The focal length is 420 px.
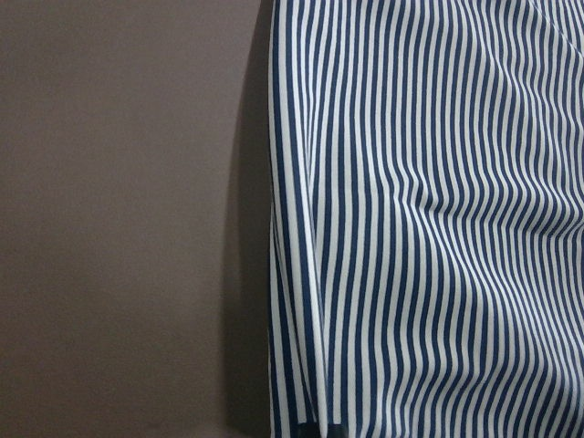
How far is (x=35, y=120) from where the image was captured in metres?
0.167

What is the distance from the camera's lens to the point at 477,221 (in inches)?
8.87

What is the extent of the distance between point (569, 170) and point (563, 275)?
6.4 cm

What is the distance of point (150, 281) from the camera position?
170 millimetres

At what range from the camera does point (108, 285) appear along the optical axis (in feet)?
0.540

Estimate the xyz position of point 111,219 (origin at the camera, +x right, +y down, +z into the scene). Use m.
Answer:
(-0.072, -0.001, 0.170)

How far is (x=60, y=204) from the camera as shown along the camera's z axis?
0.164m

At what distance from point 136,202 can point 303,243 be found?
7.1 cm

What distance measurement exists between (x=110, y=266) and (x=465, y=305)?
0.159 metres

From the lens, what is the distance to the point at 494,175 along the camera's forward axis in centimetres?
23.0

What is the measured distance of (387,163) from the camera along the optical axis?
0.211m

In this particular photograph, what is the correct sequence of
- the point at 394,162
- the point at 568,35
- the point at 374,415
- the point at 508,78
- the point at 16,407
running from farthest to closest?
the point at 568,35 → the point at 508,78 → the point at 394,162 → the point at 374,415 → the point at 16,407

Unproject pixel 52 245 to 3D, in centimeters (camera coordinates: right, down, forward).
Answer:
(-9.1, 0.9, 16.0)

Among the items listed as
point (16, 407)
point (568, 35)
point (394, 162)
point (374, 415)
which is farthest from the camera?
point (568, 35)

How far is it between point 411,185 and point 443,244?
0.032 metres

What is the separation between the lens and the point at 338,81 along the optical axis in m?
0.208

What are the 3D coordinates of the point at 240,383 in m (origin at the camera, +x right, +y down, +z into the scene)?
(-0.021, 0.067, 0.175)

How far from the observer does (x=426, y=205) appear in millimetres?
211

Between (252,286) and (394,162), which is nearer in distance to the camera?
(252,286)

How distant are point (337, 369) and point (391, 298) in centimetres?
4.0

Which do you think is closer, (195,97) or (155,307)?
(155,307)

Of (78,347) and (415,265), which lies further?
(415,265)

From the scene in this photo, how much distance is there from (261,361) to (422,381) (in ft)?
0.237
